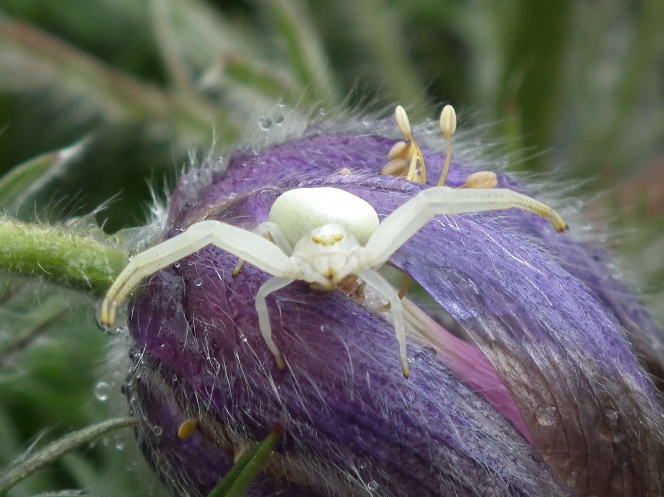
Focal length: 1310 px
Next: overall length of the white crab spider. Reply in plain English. That's around 1.9 cm.
